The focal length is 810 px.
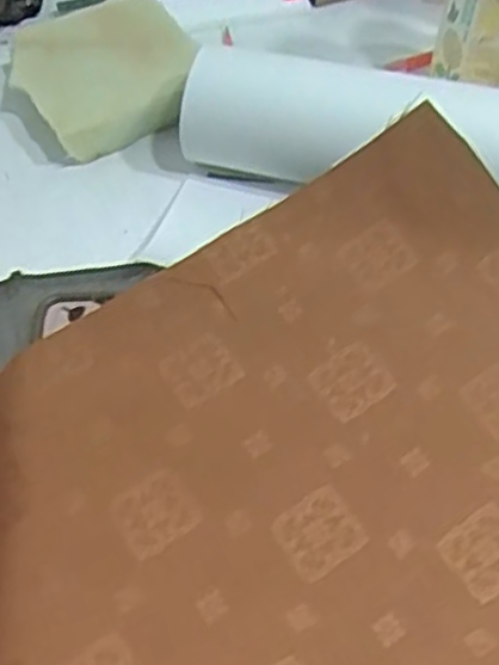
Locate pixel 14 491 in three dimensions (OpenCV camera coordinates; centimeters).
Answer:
(-10.3, 6.9, 34.7)

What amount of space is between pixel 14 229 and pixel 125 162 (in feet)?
0.251

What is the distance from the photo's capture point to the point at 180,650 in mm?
313

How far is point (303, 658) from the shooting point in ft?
1.032

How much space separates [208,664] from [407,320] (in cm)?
18.0

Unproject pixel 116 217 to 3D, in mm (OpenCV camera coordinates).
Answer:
(-75, -64, 447)

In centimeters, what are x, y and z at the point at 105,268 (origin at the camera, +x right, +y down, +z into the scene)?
(-7.8, -3.5, 43.1)

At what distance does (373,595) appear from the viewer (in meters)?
0.328

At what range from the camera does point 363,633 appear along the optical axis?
0.320 m

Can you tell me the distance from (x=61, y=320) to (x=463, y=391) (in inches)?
7.68

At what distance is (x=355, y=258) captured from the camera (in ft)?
1.324

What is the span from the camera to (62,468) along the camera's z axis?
347 mm

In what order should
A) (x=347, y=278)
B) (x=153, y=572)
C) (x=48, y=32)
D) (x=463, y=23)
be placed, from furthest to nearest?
(x=48, y=32), (x=463, y=23), (x=347, y=278), (x=153, y=572)

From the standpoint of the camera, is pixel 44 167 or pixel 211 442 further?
pixel 44 167

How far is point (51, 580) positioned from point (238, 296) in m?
0.156

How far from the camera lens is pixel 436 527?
0.342 meters

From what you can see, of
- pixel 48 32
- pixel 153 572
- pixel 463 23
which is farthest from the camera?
pixel 48 32

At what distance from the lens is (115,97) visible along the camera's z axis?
1.551 feet

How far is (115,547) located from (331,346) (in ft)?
0.436

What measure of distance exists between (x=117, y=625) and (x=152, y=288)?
159 mm

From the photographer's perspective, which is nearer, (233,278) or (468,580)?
(468,580)

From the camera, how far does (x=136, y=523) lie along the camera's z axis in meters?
0.336
